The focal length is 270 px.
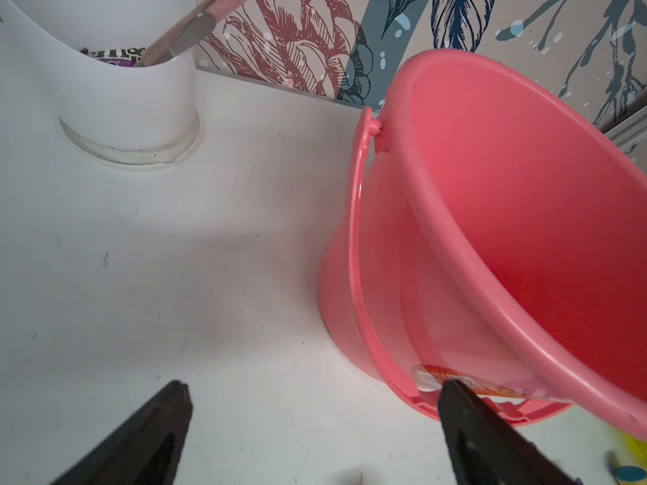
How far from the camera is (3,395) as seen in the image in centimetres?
16.1

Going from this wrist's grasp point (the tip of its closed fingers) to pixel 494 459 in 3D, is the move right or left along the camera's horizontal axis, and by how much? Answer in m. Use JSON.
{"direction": "right", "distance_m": 0.045}

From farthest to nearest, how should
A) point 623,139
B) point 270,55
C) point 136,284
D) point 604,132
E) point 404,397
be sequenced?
point 604,132 → point 623,139 → point 270,55 → point 136,284 → point 404,397

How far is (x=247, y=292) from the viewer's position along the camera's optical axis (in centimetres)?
24.1

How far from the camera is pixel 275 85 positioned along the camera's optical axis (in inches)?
16.67

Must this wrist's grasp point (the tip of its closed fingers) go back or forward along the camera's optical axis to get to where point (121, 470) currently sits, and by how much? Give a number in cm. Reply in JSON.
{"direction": "back", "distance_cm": 3.2}

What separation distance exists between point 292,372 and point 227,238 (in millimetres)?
126

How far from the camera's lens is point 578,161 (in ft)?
0.70

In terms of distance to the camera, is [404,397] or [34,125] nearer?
[404,397]

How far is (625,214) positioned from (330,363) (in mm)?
240

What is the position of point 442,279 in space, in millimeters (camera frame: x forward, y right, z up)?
(112, 48, -14)

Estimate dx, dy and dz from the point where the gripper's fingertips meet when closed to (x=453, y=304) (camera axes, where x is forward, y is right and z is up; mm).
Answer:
(17, 56, 25)

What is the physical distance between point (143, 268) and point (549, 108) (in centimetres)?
33.9

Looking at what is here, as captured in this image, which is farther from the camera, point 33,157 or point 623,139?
point 623,139

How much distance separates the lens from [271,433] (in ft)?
0.66

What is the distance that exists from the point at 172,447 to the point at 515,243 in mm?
283

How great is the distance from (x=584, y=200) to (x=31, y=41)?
390 mm

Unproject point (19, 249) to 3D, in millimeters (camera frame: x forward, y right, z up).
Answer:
(195, -225, -5)

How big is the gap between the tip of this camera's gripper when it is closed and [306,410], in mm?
143

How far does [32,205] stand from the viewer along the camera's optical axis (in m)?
0.21

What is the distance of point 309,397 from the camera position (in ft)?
0.73

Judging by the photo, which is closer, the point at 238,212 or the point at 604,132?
the point at 238,212

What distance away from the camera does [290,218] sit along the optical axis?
29.1 centimetres

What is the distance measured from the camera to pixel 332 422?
0.724 ft

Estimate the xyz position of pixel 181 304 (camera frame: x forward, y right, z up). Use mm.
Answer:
(218, -115, -47)

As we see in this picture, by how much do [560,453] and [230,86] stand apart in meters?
0.54

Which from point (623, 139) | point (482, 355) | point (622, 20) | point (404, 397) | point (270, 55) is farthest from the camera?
point (623, 139)
